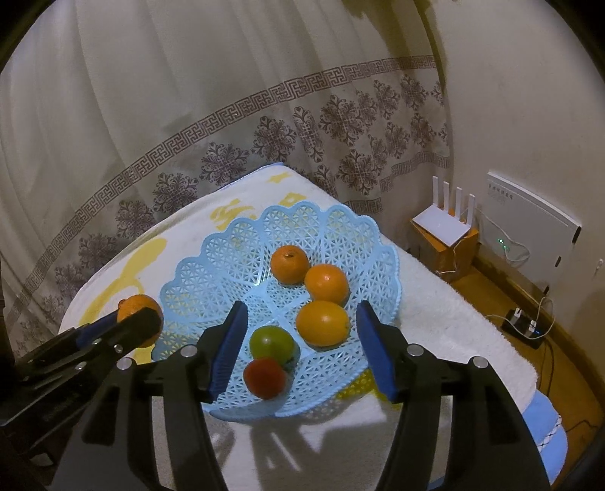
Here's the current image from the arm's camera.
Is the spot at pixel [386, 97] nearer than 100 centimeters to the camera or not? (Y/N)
Y

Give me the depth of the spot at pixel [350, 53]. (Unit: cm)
It's about 49 centimeters away.

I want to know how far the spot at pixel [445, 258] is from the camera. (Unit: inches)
Close to 31 inches.

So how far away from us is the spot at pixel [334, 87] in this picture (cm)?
About 48 centimeters from the camera.

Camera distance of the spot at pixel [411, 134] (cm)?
Somewhere near 74 centimeters.

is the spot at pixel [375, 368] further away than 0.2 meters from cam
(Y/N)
N

